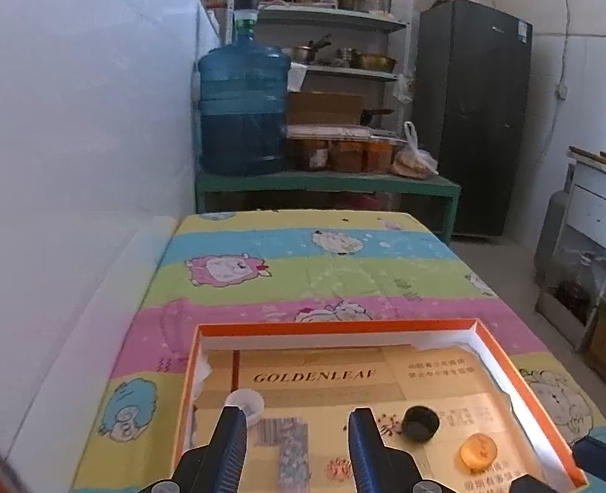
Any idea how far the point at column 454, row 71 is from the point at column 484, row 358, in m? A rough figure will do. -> 1.97 meters.
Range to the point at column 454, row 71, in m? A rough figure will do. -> 1.85 meters.
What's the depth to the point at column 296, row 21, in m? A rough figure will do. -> 2.03 meters.
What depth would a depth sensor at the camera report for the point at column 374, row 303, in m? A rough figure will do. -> 0.47 meters.
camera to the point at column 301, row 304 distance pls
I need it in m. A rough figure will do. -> 0.46 meters.
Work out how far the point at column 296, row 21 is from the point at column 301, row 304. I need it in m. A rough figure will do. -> 2.15 meters.
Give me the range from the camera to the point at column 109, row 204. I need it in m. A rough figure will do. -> 0.37 meters.
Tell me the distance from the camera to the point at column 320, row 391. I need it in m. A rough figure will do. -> 0.32 meters.
